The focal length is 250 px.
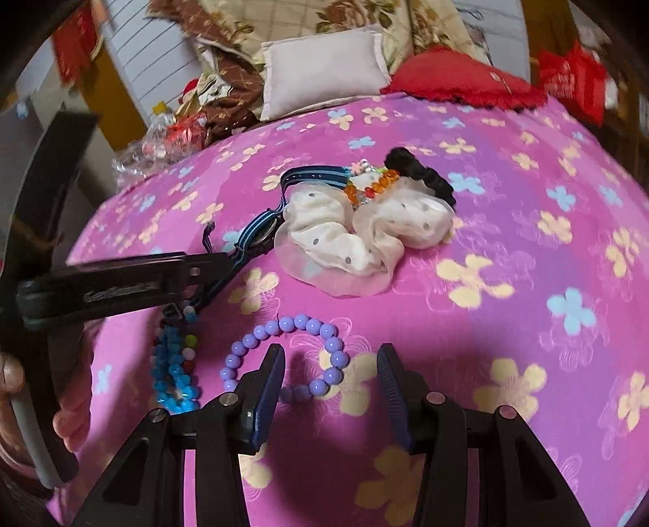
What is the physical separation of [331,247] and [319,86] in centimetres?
67.7

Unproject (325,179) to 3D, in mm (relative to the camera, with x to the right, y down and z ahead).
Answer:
(-1, -85, 185)

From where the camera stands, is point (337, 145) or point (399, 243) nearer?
point (399, 243)

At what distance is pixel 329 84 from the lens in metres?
0.538

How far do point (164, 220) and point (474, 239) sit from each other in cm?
39.7

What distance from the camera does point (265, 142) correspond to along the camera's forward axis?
15.14 inches

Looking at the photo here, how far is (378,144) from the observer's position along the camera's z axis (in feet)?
0.895

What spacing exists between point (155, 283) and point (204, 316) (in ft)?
0.306

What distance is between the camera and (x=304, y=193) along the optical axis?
0.178 metres

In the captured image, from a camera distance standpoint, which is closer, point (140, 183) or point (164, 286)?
point (164, 286)

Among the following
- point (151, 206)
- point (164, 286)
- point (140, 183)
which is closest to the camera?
point (164, 286)

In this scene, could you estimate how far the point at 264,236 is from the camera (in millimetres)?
196

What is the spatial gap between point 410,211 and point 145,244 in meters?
0.356

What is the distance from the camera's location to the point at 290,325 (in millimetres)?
149

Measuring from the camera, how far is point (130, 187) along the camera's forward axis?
0.603 metres

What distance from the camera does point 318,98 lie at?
1.875ft

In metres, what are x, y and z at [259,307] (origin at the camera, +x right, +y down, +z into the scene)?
(-0.046, 0.014, 0.168)

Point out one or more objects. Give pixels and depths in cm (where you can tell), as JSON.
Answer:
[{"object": "black hair tie", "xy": [422, 174]}, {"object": "white scrunchie", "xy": [357, 235], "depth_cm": 15.5}, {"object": "purple bead bracelet", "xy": [284, 357]}, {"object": "red cushion", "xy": [458, 77]}]
